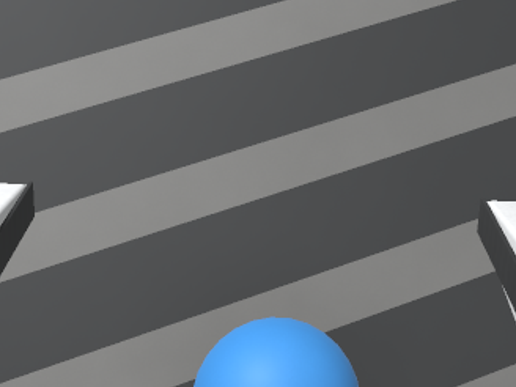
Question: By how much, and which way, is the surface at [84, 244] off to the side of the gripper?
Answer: Left by 2.7 in

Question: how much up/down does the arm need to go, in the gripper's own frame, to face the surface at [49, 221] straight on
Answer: Down by 3.4 in

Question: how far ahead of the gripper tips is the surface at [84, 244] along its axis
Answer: 6.5 in

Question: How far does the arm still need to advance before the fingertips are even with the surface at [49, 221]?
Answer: 6.7 in

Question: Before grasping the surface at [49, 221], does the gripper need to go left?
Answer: Yes

